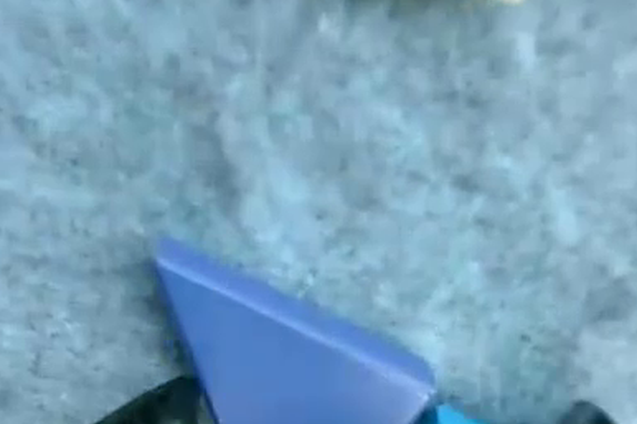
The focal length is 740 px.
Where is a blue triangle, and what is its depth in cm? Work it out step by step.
Location: (312, 396)
Edges: (212, 409), (385, 341)
Size in pixels = sqrt((385 - 212)^2 + (409 - 341)^2) = 186 px
Real size ≈ 2.7 cm
Depth = focal length * real size / size in pixels = 740 * 2.7 / 186 = 10.7 cm
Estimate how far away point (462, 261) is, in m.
0.107
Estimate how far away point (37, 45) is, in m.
0.093
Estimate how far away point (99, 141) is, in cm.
9.9
